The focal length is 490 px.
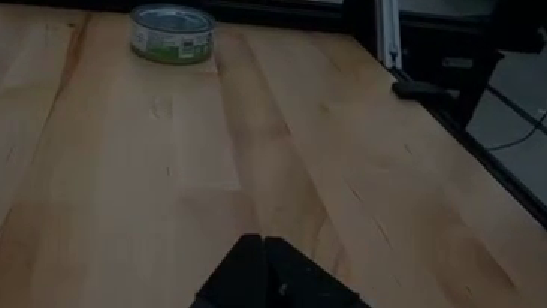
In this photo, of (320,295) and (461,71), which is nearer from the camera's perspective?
(320,295)

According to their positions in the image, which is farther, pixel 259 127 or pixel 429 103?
pixel 429 103

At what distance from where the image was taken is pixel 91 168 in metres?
0.301

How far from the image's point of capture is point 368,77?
53.4 cm

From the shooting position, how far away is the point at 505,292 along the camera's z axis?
10.87 inches

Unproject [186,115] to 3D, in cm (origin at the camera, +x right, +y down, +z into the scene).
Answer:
(-7.1, -3.0, 38.4)

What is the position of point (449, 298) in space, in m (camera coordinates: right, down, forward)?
(0.093, 0.077, 0.264)

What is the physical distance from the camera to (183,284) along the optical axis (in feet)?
0.766

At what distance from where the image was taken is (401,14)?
0.659m

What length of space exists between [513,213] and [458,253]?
0.250 feet

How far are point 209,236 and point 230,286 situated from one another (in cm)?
19.5

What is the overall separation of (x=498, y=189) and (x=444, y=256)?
0.108 m

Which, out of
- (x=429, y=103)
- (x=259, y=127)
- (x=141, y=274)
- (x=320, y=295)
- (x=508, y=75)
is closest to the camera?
(x=320, y=295)

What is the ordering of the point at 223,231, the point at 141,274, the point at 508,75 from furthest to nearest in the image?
the point at 508,75, the point at 223,231, the point at 141,274

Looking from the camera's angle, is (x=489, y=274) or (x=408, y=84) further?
(x=408, y=84)

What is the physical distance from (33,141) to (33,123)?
2.5cm

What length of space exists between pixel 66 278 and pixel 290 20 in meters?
0.487

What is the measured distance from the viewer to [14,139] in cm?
31.2

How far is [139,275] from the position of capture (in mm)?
233

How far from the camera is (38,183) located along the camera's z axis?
0.914 ft

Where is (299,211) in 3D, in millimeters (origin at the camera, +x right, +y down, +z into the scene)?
(15, 36, 303)

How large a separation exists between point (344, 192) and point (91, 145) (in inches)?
6.90

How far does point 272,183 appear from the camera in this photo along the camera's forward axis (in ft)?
1.070
